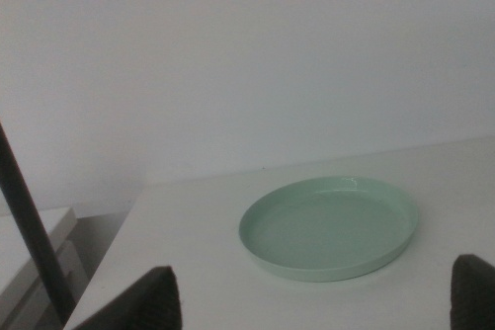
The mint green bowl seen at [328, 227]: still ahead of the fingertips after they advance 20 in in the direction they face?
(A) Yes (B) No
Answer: B
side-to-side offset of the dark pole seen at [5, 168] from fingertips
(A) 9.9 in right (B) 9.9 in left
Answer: B
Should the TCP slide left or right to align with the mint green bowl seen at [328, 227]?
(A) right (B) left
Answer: A
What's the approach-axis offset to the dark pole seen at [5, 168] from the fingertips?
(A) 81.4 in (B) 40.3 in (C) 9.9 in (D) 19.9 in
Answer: C
